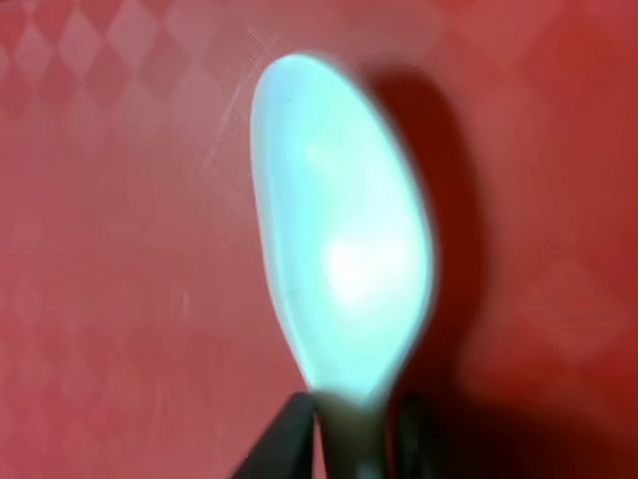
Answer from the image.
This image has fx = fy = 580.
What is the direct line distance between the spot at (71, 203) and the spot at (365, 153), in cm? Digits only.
8.6
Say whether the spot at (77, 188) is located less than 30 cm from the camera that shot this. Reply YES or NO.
YES.
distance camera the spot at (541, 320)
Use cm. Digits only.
8.7
